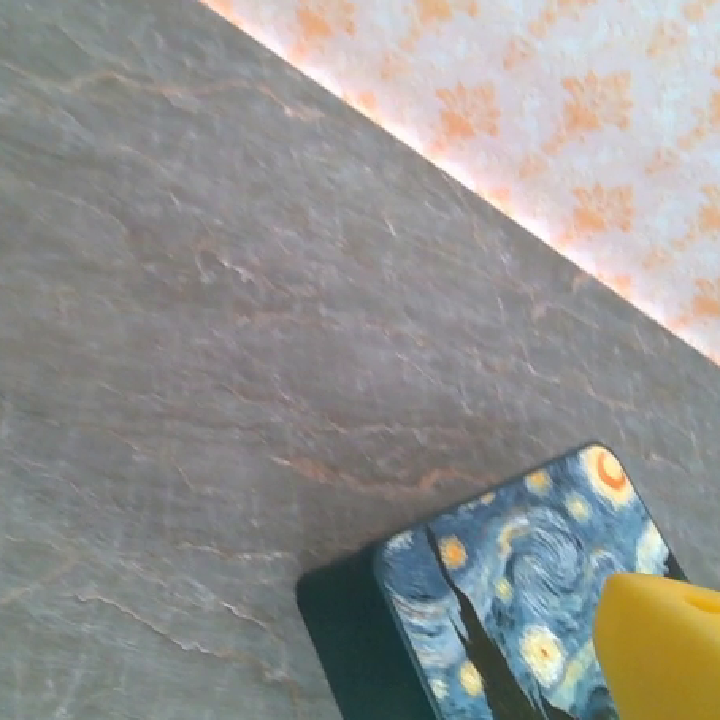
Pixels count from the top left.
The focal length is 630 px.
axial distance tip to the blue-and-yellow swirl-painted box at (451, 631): 4.1 inches.
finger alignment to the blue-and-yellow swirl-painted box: 2.6 inches right and 4.8 inches down.
